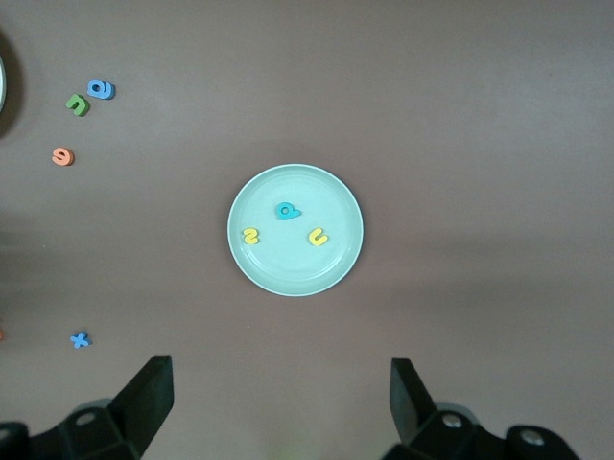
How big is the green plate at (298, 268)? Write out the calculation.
Actual size: about 20.1 cm
Edge pixels: (227, 230), (364, 230)
Size in the image = 364 - 227 = 137 px
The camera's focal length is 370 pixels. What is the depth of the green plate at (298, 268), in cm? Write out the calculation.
Distance from the camera = focal length * actual size / size in the image = 370 * 20.1 / 137 = 54.3 cm
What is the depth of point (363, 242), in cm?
57.4
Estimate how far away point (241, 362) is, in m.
0.617
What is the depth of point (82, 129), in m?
0.547
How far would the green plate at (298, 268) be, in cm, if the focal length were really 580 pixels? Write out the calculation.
Distance from the camera = focal length * actual size / size in the image = 580 * 20.1 / 137 = 85.1 cm
